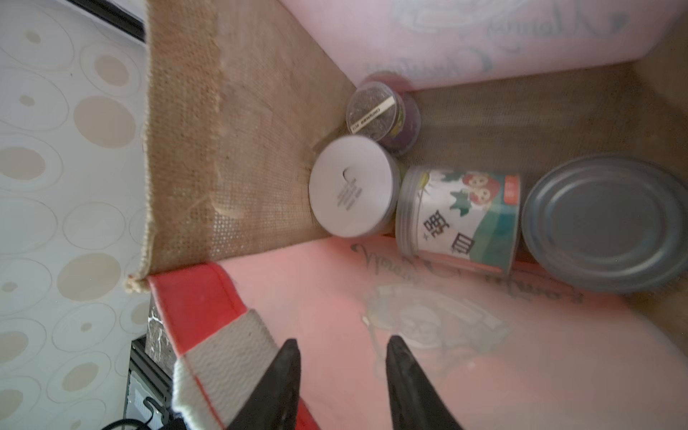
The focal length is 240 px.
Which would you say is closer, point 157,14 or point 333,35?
point 157,14

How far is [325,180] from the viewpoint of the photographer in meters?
0.218

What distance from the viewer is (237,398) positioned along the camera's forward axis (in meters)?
0.101

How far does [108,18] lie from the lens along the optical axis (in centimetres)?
51.4

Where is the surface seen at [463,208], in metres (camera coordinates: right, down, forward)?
(0.089, -0.004, 0.177)

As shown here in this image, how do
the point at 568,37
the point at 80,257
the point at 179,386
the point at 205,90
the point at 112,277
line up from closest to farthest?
the point at 179,386
the point at 205,90
the point at 568,37
the point at 80,257
the point at 112,277

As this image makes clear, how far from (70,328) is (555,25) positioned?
36.55 inches

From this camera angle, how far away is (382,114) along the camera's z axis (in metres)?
0.228

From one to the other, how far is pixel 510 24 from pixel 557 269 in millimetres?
168

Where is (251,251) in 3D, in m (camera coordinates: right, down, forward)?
(-0.062, 0.024, 0.163)

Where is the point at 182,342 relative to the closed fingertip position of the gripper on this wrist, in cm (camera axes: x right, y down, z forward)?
(-6.6, -0.2, 0.2)

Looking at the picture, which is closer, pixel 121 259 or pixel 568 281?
pixel 568 281

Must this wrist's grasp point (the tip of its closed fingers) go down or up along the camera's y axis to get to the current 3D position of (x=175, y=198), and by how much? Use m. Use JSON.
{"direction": "up", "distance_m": 0.057}

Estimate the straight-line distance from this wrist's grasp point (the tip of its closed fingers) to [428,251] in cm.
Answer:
12.6

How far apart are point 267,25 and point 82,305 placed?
2.452 feet

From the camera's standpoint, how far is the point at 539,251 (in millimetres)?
157

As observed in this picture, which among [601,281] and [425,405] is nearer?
[425,405]

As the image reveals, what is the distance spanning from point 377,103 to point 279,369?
0.219 m

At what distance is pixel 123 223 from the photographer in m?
0.600

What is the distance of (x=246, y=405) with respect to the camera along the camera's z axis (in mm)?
63

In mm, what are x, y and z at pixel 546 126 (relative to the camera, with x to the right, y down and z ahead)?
(187, -74, 220)

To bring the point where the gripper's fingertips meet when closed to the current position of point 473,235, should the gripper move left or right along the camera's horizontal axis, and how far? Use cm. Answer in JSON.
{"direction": "right", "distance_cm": 9.4}

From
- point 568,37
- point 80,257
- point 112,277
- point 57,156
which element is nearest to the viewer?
point 568,37

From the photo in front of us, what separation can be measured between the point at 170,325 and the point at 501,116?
0.298 metres

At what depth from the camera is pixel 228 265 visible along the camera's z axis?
0.470 feet

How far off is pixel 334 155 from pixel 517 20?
0.163 meters

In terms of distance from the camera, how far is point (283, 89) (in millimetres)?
180
